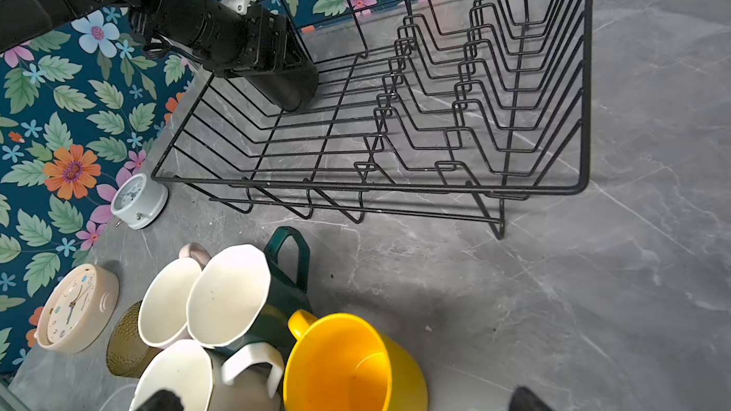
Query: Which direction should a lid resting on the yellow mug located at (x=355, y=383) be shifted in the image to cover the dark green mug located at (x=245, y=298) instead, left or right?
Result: left
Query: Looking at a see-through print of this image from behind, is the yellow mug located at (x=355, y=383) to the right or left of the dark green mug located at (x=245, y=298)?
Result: left
